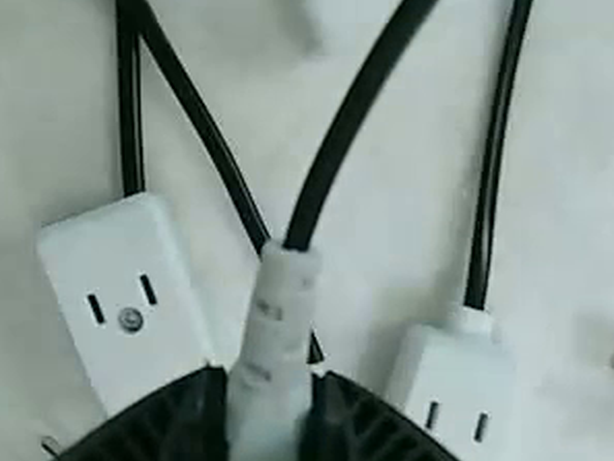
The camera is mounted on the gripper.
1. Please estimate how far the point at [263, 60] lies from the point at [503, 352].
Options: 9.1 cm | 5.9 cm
9.1 cm
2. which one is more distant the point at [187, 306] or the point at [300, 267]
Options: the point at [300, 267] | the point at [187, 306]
the point at [187, 306]
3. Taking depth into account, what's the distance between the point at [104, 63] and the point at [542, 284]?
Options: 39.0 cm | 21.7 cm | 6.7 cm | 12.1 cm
12.1 cm
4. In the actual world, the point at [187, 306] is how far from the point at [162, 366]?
1.5 cm
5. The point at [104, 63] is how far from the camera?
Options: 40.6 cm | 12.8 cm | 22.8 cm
22.8 cm
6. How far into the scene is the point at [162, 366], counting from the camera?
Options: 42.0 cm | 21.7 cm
21.7 cm
